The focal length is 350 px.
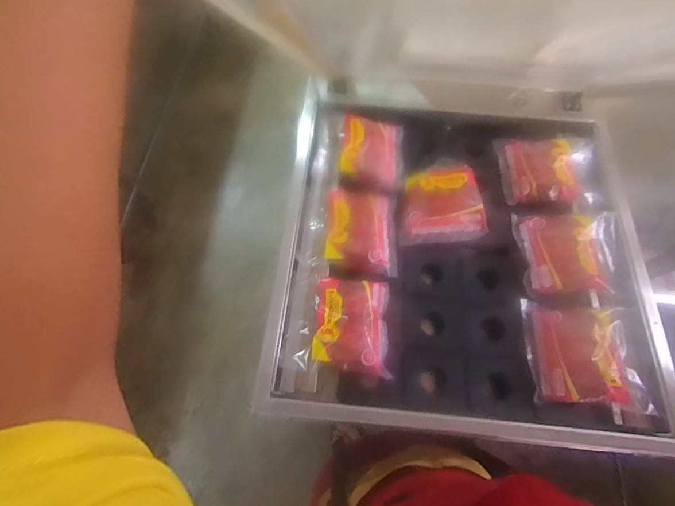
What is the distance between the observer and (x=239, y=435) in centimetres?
123.6

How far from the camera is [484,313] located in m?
0.557

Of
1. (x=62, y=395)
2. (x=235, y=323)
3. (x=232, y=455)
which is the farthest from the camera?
(x=235, y=323)

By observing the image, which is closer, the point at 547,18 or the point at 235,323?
the point at 547,18

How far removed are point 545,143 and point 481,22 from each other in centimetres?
24.5

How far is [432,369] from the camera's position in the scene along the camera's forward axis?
0.526 meters

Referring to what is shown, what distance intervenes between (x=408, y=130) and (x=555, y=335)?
0.445 m

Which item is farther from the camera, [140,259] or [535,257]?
[140,259]

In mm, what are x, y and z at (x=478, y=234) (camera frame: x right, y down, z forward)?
(239, -32, 586)

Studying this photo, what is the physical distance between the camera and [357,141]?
0.610 meters

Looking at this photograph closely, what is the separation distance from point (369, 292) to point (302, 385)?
16.2cm

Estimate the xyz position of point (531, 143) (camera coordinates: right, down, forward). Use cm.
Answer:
(35.8, -20.2, 64.0)

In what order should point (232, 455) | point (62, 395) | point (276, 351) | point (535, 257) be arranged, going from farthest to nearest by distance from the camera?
point (232, 455)
point (535, 257)
point (276, 351)
point (62, 395)

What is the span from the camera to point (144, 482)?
0.412 feet

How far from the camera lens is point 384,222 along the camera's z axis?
1.918ft

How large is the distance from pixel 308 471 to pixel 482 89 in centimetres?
125.6

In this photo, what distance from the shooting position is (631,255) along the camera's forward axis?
54.4 centimetres

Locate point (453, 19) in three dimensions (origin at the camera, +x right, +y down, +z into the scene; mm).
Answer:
(210, -423, 627)

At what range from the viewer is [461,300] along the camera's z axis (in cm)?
56.8

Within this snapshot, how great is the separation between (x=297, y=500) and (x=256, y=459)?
7.42 inches

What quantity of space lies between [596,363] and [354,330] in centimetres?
33.9

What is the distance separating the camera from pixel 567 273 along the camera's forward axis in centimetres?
53.4
